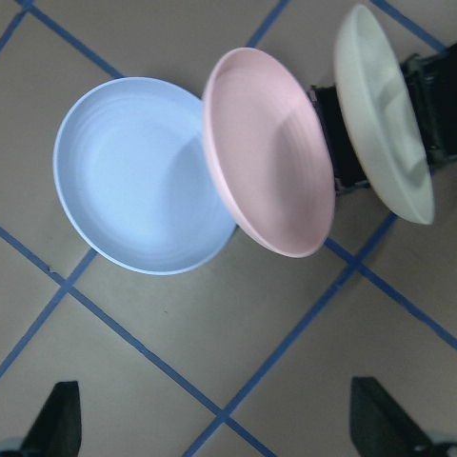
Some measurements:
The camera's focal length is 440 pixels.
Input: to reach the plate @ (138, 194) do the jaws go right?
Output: No.
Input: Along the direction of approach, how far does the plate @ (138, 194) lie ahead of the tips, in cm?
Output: 29.3
